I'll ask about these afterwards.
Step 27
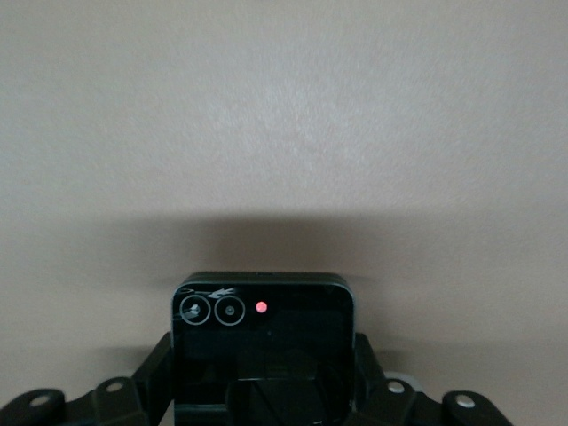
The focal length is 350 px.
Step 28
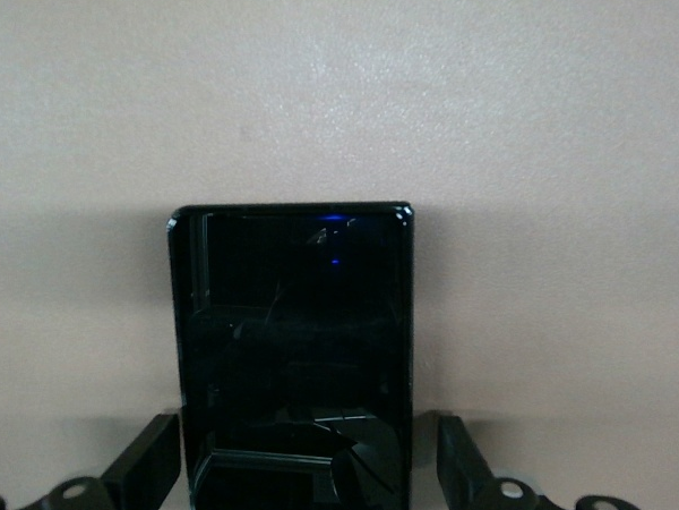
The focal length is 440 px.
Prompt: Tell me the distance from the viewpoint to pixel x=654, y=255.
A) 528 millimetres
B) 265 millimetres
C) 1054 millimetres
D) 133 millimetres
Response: D) 133 millimetres

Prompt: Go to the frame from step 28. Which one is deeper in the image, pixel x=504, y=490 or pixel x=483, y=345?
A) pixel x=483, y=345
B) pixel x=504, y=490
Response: A) pixel x=483, y=345

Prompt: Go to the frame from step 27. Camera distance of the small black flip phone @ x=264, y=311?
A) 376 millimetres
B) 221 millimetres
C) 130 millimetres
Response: C) 130 millimetres

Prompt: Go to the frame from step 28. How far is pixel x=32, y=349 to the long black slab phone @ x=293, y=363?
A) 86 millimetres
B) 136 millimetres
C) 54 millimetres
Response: A) 86 millimetres

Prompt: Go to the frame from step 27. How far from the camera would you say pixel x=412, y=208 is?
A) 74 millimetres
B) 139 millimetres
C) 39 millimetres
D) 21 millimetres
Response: B) 139 millimetres

